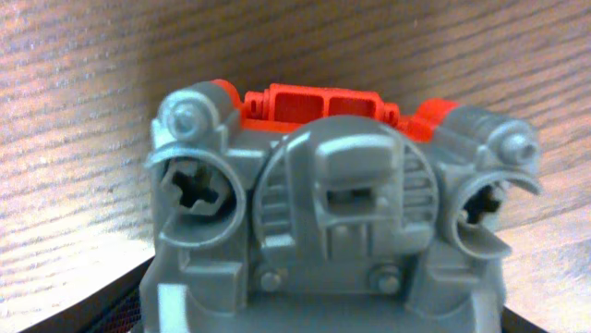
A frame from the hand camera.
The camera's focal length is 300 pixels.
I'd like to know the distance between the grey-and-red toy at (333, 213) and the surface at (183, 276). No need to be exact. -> 33 mm
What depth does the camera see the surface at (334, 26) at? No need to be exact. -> 85 mm
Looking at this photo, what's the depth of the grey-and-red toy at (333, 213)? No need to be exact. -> 60 mm
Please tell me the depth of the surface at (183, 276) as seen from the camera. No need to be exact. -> 61 mm
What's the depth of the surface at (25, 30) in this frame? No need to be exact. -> 81 mm
